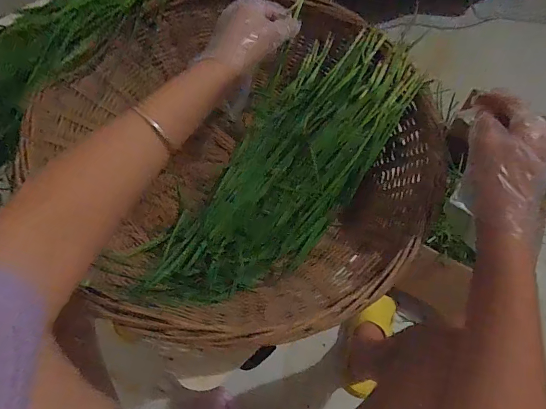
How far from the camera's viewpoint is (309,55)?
0.53 meters

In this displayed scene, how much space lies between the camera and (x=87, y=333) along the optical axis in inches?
17.35

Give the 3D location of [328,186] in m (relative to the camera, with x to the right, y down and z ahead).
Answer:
(0.069, -0.023, 0.449)

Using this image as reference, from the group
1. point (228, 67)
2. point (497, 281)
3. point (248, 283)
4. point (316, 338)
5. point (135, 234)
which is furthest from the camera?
point (316, 338)

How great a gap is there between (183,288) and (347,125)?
0.921ft

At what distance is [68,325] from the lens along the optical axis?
0.43m

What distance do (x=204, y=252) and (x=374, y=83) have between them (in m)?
0.30

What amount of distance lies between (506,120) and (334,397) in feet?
2.19

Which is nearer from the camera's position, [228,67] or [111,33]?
[228,67]

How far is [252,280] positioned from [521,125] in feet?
1.02

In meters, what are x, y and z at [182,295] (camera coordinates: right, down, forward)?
(-0.098, 0.099, 0.389)

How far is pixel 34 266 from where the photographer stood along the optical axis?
9.96 inches

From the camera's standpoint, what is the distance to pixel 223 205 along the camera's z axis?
45.3 centimetres

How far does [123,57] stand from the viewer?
1.679 ft

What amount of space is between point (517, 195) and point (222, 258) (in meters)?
0.30

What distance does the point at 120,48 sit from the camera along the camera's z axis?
0.51 metres

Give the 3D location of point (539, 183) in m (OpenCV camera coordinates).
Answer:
(0.227, -0.018, 0.305)

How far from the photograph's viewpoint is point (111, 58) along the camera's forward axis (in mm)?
504

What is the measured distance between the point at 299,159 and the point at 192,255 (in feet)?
0.59

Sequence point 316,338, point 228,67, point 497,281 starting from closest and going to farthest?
1. point 497,281
2. point 228,67
3. point 316,338

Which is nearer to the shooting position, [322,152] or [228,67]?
[228,67]

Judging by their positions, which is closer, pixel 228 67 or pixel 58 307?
pixel 58 307

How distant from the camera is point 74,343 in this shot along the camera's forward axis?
0.43 meters
